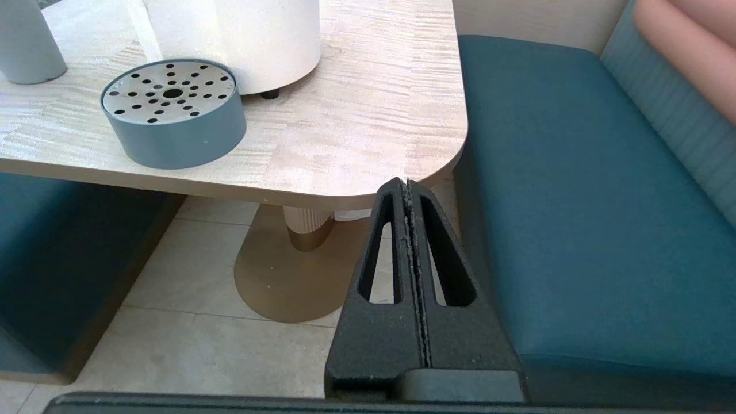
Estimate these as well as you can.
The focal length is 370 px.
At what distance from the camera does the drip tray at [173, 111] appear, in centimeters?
roughly 32 centimeters
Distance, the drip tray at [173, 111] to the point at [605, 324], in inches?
roughly 27 inches
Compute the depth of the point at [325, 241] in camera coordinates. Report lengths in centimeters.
roughly 119 centimeters
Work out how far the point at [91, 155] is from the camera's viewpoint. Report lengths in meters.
roughly 0.35 meters
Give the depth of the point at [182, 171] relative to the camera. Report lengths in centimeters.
roughly 34 centimeters
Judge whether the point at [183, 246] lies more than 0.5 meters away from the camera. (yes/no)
yes
